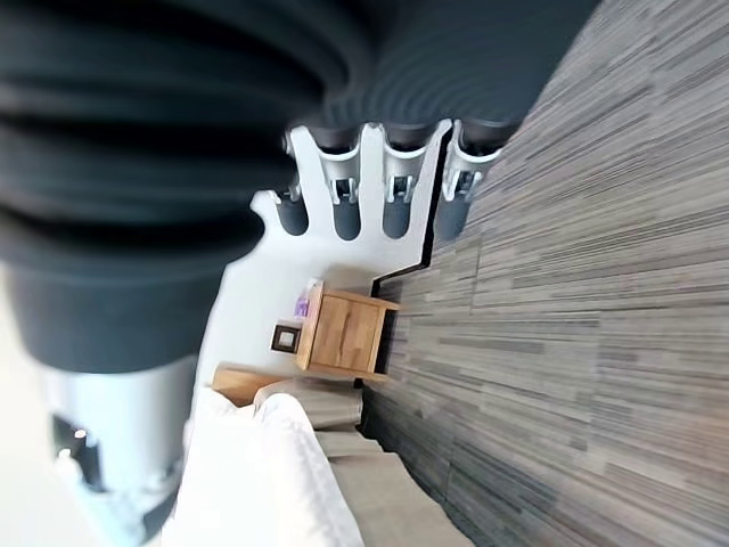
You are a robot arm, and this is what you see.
Query: Let me know the depth of the spot at pixel column 357, row 143.
[a] 14 cm
[b] 21 cm
Result: a
Query: Is the spot at pixel column 277, row 116 in excess of 10 cm from the lens?
[a] No
[b] Yes
Result: a
Query: I need to know if the spot at pixel column 178, row 446 is closer than 5.8 cm to the camera.
[a] No
[b] Yes
Result: a
Query: How far does the camera sit from the spot at pixel column 704, row 220?
[a] 64 cm
[b] 114 cm
Result: a
Query: depth of the spot at pixel column 542, row 341
[a] 262 cm
[b] 155 cm
[c] 443 cm
[d] 92 cm
Result: d
Query: The spot at pixel column 65, row 244 and the spot at pixel column 514, row 506: which is further from the camera?
[a] the spot at pixel column 514, row 506
[b] the spot at pixel column 65, row 244
Result: a
